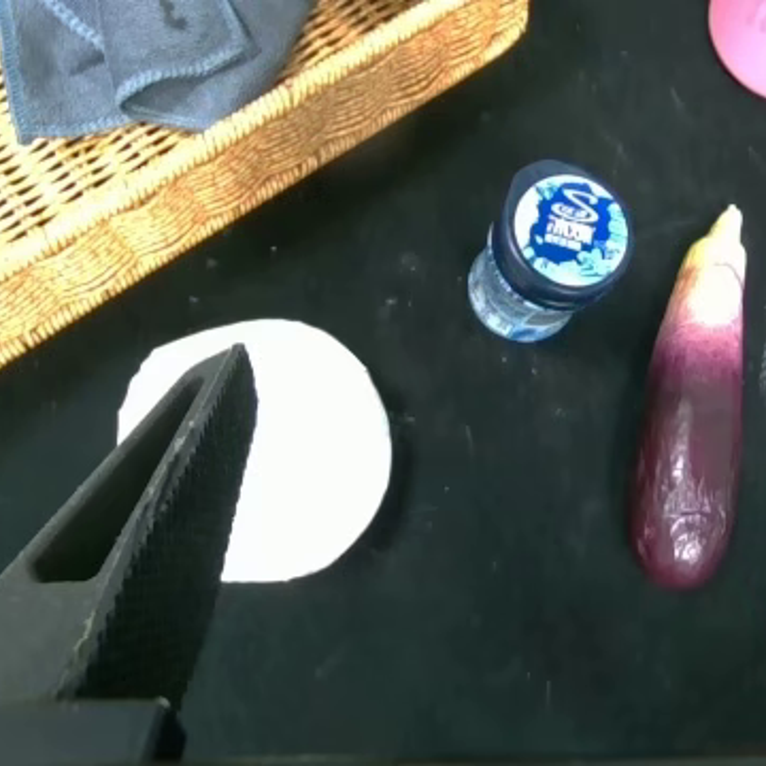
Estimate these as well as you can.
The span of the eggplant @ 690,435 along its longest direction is 15.3 cm.
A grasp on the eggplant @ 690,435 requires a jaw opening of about 3.6 cm.
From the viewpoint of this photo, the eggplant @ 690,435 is 26.8 cm away.
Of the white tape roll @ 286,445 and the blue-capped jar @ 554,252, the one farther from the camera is the white tape roll.
